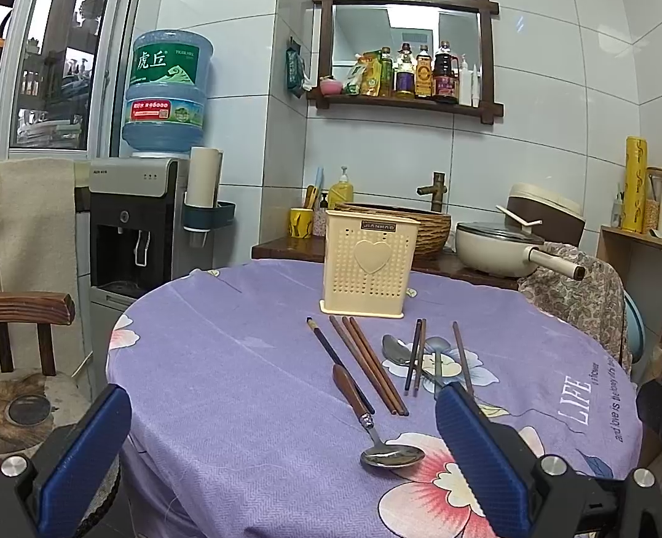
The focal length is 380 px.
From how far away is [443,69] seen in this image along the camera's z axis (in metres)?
1.219

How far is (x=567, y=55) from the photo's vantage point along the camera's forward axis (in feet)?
3.820

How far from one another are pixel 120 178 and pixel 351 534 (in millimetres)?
1042

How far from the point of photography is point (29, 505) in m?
0.048

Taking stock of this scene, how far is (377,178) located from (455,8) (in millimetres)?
825

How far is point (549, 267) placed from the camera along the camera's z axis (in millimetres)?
856

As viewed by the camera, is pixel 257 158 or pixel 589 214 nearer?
pixel 257 158

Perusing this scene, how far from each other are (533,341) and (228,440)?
1.497 ft

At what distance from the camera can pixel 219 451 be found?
24.6 cm

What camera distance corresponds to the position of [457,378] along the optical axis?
402 mm

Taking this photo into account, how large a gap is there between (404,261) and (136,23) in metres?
1.258

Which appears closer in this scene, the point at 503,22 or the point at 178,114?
the point at 178,114

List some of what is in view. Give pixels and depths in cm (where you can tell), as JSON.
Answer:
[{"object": "metal spoon", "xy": [396, 352], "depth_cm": 44.5}, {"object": "water dispenser", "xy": [147, 222]}, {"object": "dark chopstick", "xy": [334, 355], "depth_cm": 43.2}, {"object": "wooden-handled spoon", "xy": [371, 422], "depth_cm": 30.6}, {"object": "cream perforated utensil holder", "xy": [369, 270], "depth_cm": 57.2}]

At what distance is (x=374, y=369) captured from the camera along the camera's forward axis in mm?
403

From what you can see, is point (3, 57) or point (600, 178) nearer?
point (3, 57)

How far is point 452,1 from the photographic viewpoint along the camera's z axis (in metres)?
1.199

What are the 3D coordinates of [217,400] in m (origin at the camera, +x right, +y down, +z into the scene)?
(-0.099, 0.118, 0.313)

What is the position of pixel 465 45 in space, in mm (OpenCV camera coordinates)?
(573, -894, 1272)
